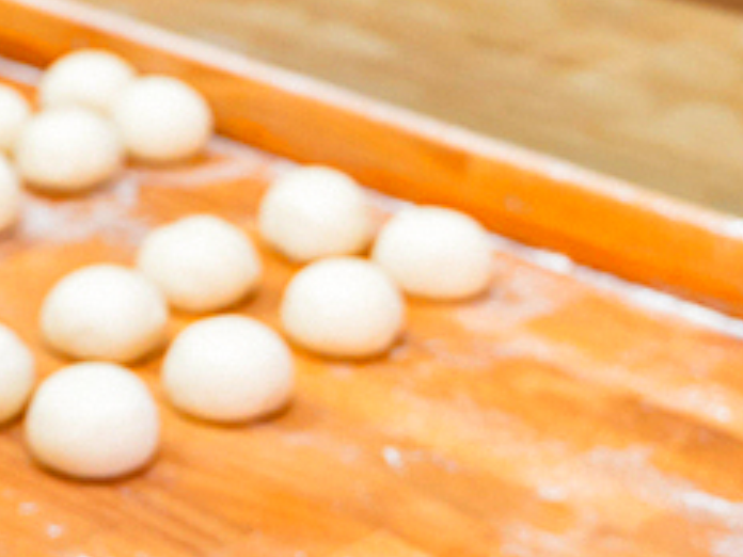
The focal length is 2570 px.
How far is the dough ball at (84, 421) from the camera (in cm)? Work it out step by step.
Endpoints: (24, 421), (160, 421)
Physical size ≈ 8.1 cm
Size in pixels = 160 − 24 = 136 px
Depth = focal length × physical size ÷ size in pixels = 2570 × 8.1 ÷ 136 = 153.1 cm
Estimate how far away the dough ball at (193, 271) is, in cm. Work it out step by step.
Endpoints: (138, 265), (262, 265)
Physical size ≈ 8.4 cm
Size in pixels = 262 − 138 = 124 px
Depth = focal length × physical size ÷ size in pixels = 2570 × 8.4 ÷ 124 = 174.1 cm
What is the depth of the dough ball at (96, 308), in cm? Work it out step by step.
Endpoints: (39, 316), (169, 316)
Physical size ≈ 8.4 cm
Size in pixels = 169 − 39 = 130 px
Depth = focal length × physical size ÷ size in pixels = 2570 × 8.4 ÷ 130 = 166.1 cm
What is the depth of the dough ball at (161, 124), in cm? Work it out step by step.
Endpoints: (113, 120), (212, 120)
Physical size ≈ 7.7 cm
Size in pixels = 212 − 113 = 99 px
Depth = focal length × physical size ÷ size in pixels = 2570 × 7.7 ÷ 99 = 199.9 cm
